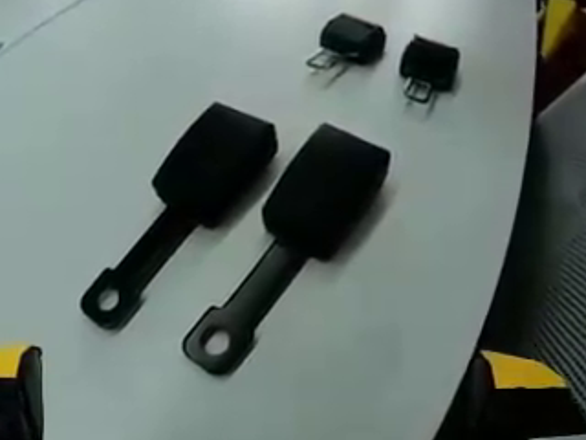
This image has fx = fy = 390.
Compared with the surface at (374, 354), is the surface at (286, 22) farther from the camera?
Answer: Yes.
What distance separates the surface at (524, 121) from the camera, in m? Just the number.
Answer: 0.279
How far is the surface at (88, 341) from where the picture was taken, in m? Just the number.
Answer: 0.177
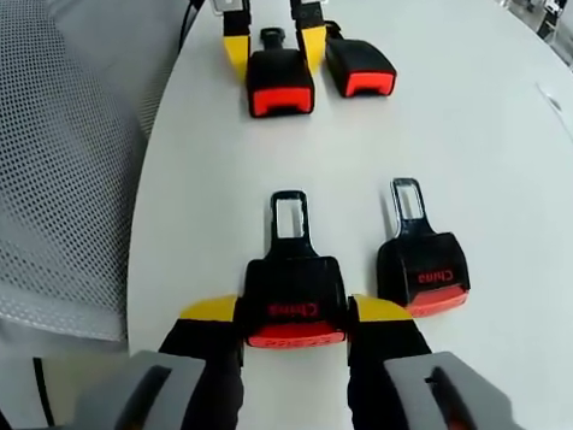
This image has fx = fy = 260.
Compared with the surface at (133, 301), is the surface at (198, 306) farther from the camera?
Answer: No.
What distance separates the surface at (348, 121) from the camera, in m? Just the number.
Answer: 0.190
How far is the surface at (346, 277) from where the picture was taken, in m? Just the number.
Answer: 0.142
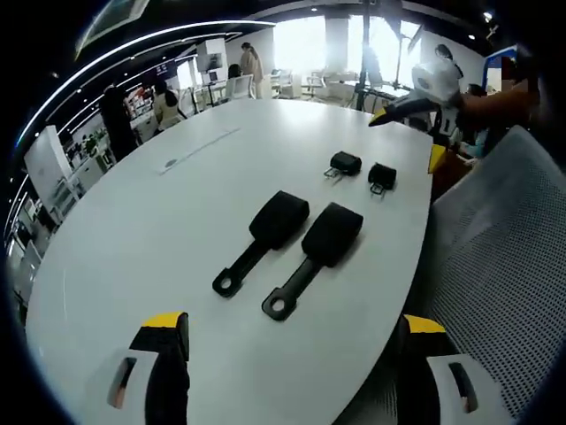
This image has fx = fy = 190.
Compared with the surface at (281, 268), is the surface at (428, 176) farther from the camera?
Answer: Yes.
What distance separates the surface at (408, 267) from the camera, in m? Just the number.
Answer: 0.197
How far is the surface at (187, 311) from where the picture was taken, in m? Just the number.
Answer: 0.174
